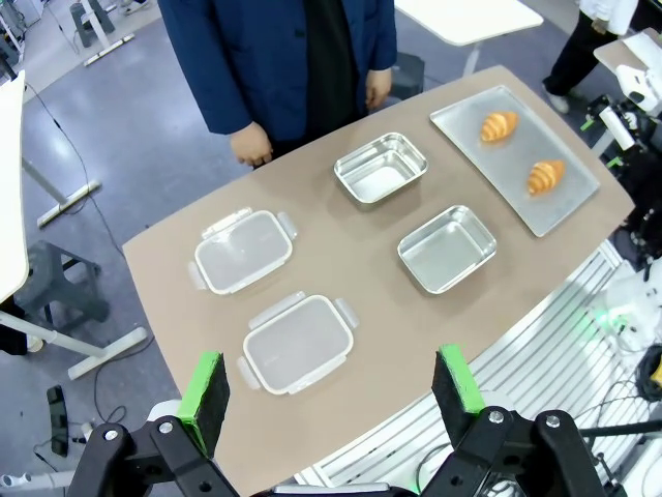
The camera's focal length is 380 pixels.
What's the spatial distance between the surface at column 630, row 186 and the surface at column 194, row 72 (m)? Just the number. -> 2.41
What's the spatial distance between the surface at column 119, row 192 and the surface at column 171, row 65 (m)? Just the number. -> 1.11
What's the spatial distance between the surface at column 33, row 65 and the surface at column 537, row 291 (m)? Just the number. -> 4.44
